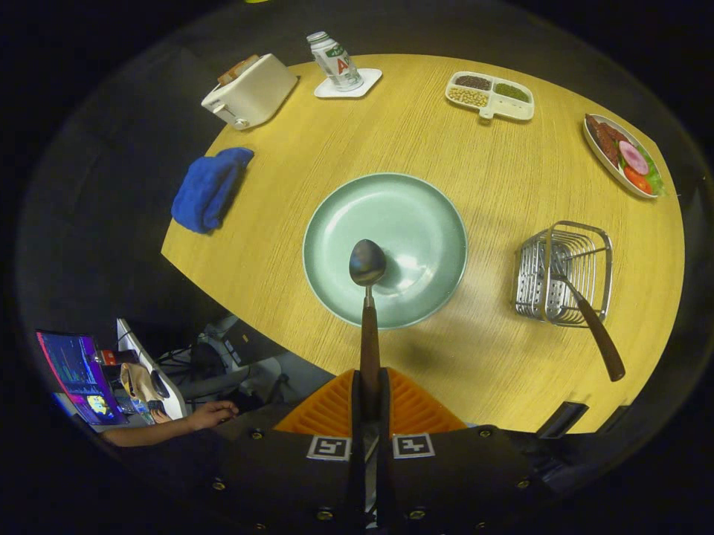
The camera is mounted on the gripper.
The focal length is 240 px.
(1) Can you estimate how far point <350, 177> is from the folded blue cloth seen at <209, 189> (centimetres)?
Solution: 25.9
(2) How far off is the folded blue cloth seen at <209, 189> from whoever took this picture (centimetres)?
Solution: 36.4
(3) How far back from the lens is point <483, 183> (centimetres)?
Solution: 27.9
(4) Depth to point <484, 361>, please. Use centimetres.
Solution: 24.8
